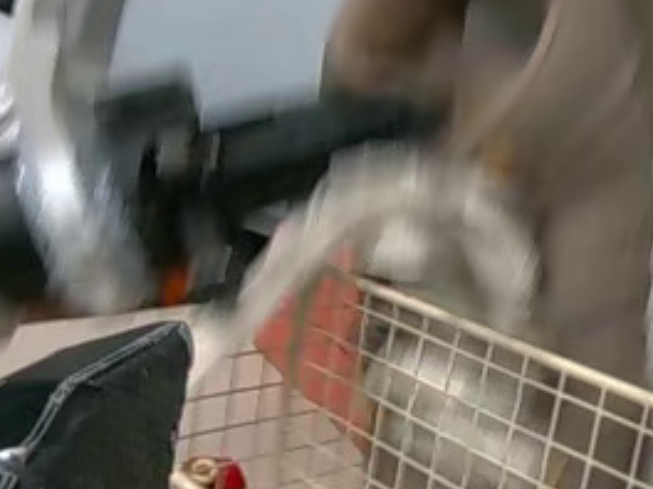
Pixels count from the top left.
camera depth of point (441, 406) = 25.7 cm
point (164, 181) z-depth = 25.3 cm
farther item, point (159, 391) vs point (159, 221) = point (159, 221)
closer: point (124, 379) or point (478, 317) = point (124, 379)
